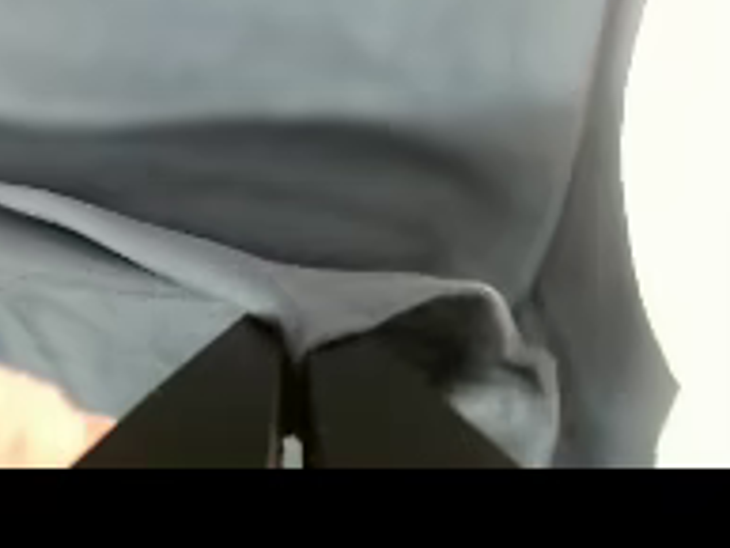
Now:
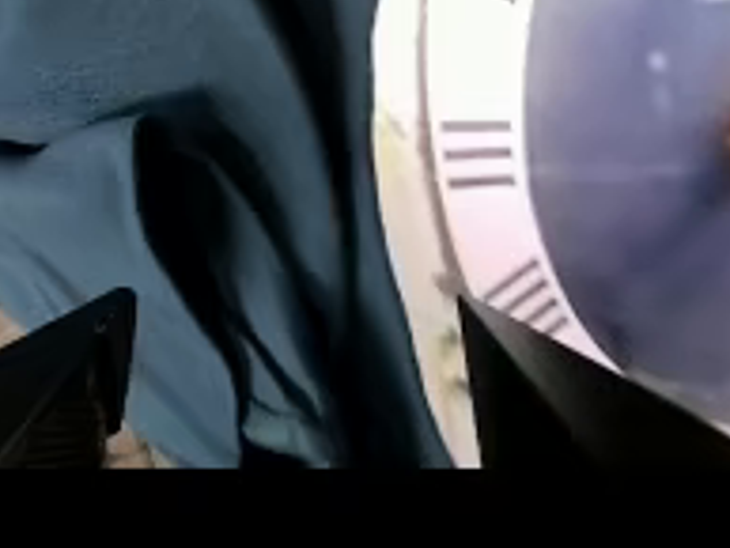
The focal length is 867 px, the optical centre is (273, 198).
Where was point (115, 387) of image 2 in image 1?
on the gripper
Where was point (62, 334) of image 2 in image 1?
on the gripper
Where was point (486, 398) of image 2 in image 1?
on the gripper
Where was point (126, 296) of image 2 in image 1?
on the gripper
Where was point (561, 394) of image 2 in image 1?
on the gripper
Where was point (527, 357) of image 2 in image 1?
on the gripper
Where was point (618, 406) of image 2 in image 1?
on the gripper
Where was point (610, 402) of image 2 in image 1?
on the gripper
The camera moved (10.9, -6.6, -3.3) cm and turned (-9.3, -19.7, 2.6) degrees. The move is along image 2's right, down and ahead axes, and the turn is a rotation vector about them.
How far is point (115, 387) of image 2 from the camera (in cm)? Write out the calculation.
Same point in image 1: it moves with the camera, so can't triangulate
Depth ≈ 18.6 cm
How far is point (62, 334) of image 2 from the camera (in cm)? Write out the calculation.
Same point in image 1: it moves with the camera, so can't triangulate
Depth ≈ 16.5 cm
